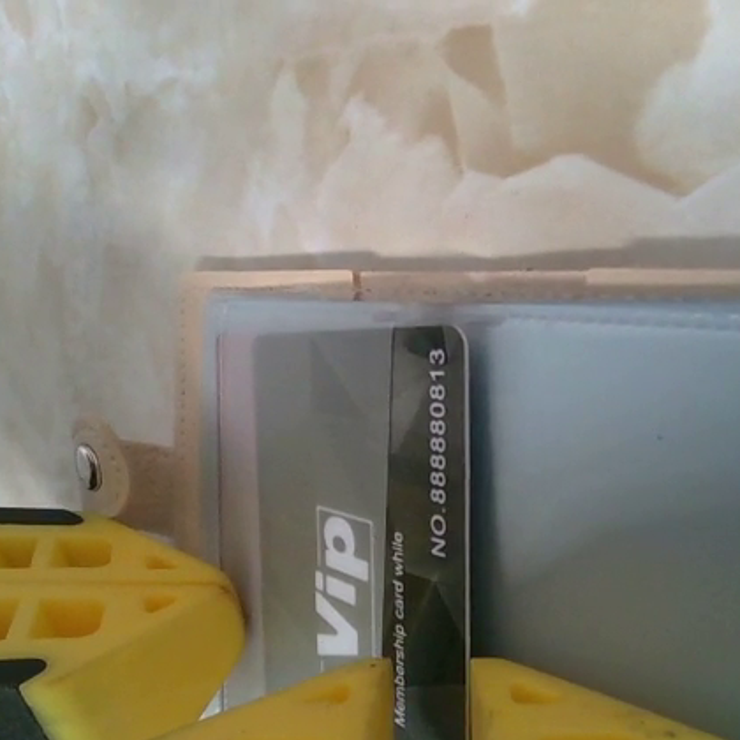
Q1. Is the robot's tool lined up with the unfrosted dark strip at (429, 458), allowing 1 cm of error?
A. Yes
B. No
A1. B. No

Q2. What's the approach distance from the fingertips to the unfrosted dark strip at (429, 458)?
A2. 1.3 cm.

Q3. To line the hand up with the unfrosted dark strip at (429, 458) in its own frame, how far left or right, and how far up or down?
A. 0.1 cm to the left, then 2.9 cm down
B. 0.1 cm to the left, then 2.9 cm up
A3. B. 0.1 cm to the left, then 2.9 cm up

